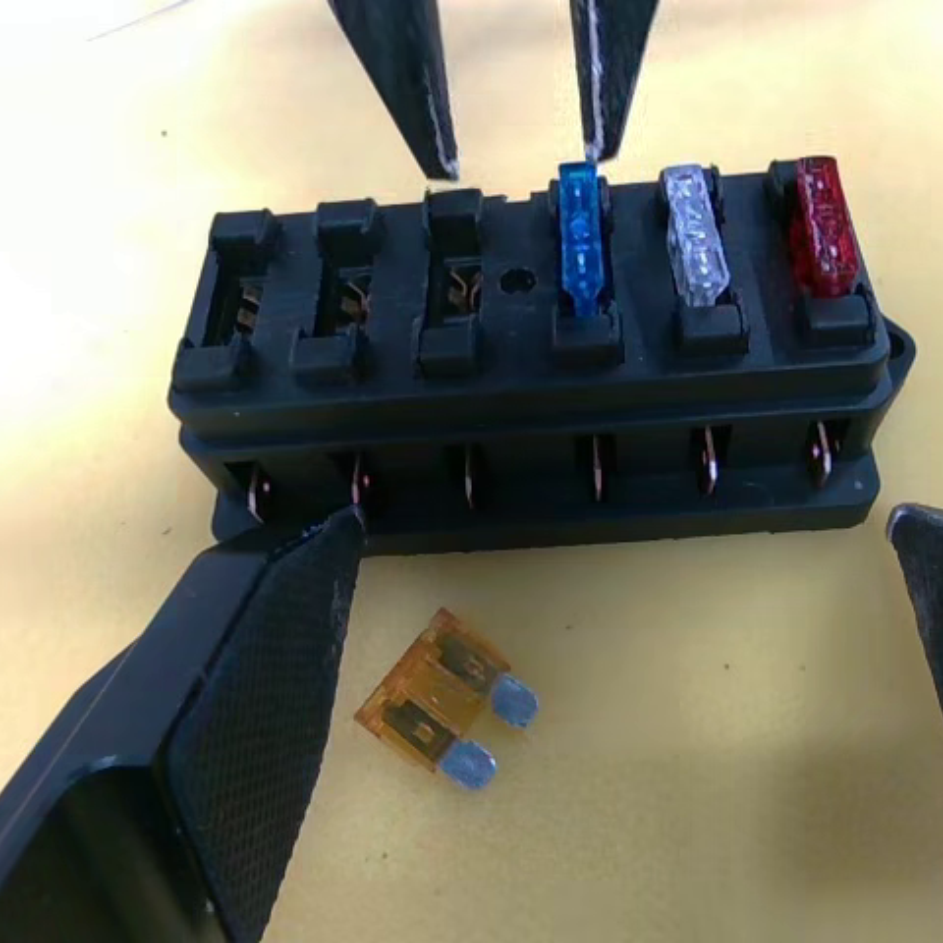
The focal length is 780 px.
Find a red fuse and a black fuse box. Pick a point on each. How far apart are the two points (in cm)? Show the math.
Red fuse: pixel (822, 240), depth ≈ 9.2 cm
Black fuse box: pixel (386, 358), depth ≈ 9.6 cm
Gap across the image ≈ 5.5 cm
Depth gap = 9.6 - 9.2 = 0.4 cm
Total distance = sqrt(gap across the image^2 + depth gap^2) = sqrt(5.5^2 + 0.4^2) = 5.5 cm
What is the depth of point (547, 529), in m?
0.106
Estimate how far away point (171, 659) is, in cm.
6.2
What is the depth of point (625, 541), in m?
0.113
